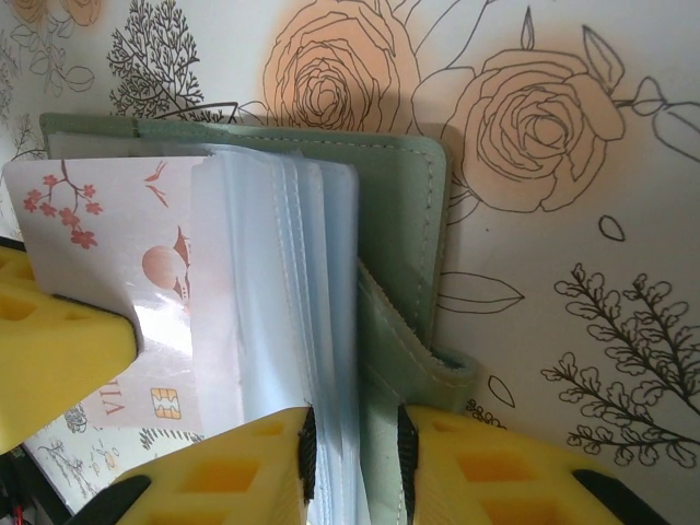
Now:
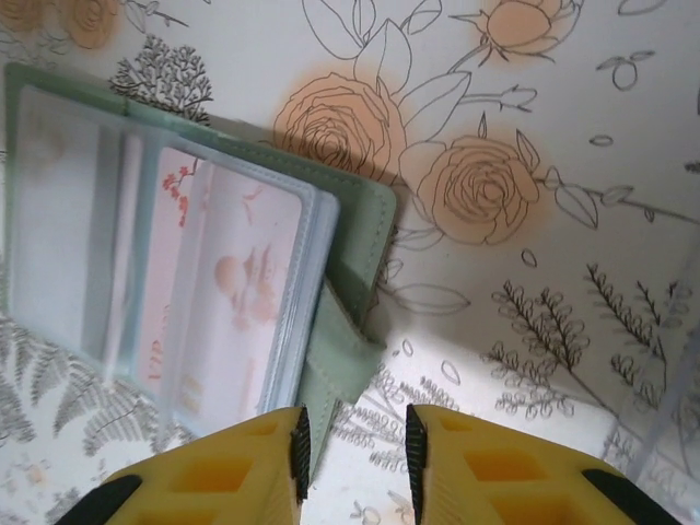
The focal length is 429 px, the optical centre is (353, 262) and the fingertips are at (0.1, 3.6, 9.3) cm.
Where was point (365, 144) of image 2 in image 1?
[368, 87]
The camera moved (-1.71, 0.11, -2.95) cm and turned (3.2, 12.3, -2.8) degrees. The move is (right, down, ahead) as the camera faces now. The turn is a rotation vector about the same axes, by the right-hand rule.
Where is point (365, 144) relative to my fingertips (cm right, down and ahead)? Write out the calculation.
Match in image 1: (368, 87)
Lens distortion: small
Without the rotation = (368, 87) rotated by (-3.2, -12.3, 2.8) degrees = (284, 111)
Disparity in x = 284 - 365 = -81 px
Pixels from centre = 284 - 353 = -69 px
Depth = (focal length * move right - pixels from centre * move ahead) / disparity = (429 * (-1.71) - (-69) * (-2.95)) / (-81) = (-733.59 - 203.55) / (-81) = -937.14 / (-81) = 11.6 cm
Right of the camera = (x - centre x) * depth / focal length = (365 - 353) * 11.6 / 429 = 0.3 cm
Down from the camera = (y - centre y) * depth / focal length = (144 - 262) * 11.6 / 429 = -3.2 cm
From the fingertips = (right, down, depth) - fingertips = (0.3, -3.2, 11.6) - (0.1, 3.6, 9.3) = (0.2, -6.8, 2.3) cm
Is that point where the fingertips would close? no
